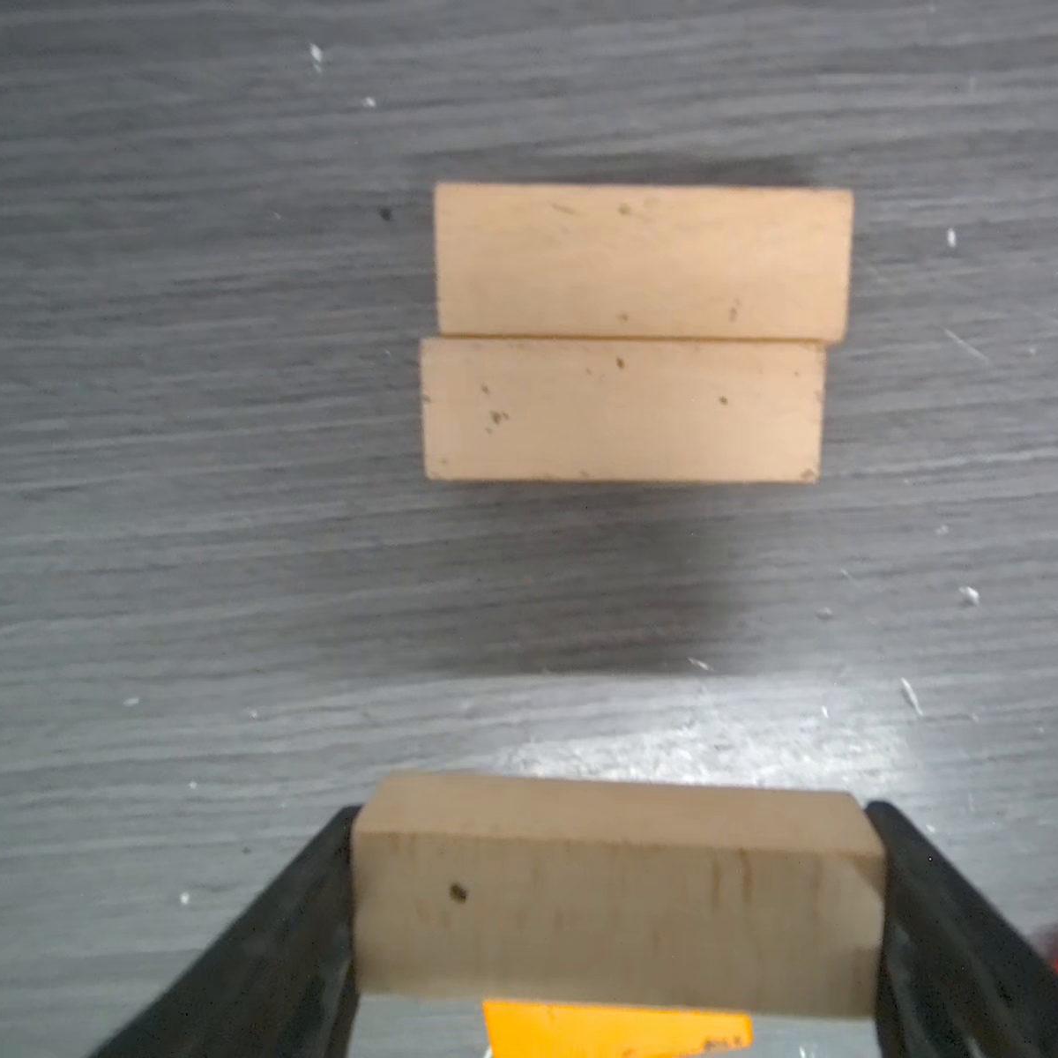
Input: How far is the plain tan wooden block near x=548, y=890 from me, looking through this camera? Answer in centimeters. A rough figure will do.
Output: Close to 8 cm.
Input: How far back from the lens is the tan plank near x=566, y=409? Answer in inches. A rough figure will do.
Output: The tan plank near x=566, y=409 sits about 4 in away.
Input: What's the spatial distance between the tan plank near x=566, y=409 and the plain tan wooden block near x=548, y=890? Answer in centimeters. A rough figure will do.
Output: Estimated: 7 cm.
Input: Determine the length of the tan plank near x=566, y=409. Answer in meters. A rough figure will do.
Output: Around 0.07 m, longest side.
